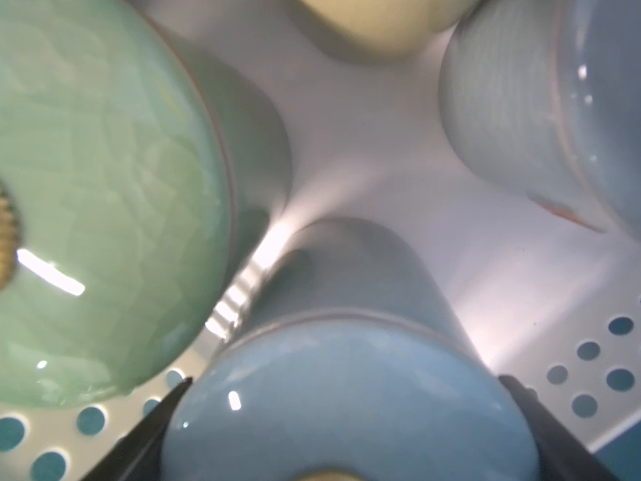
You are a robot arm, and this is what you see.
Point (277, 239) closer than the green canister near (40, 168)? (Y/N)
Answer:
N
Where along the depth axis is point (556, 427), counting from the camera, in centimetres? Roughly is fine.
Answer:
8
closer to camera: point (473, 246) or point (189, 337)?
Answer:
point (189, 337)
